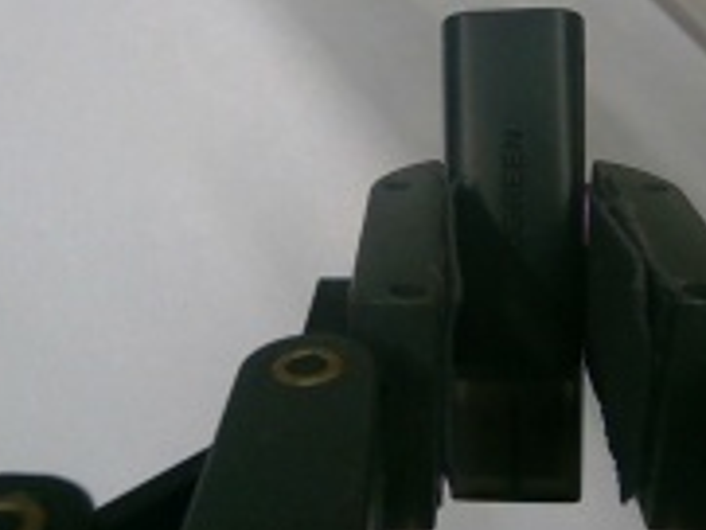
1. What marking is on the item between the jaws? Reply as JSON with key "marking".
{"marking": "faint lettering ending in EEN"}
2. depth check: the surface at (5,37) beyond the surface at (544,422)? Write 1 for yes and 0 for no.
1
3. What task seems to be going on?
Grasping a small dark rectangular object
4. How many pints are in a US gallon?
Eight pints
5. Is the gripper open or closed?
Partly open
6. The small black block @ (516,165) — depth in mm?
From the look of it, the small black block @ (516,165) is 89 mm from the camera.
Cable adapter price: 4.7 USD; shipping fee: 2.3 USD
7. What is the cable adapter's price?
The cable adapter costs 4.7 USD.
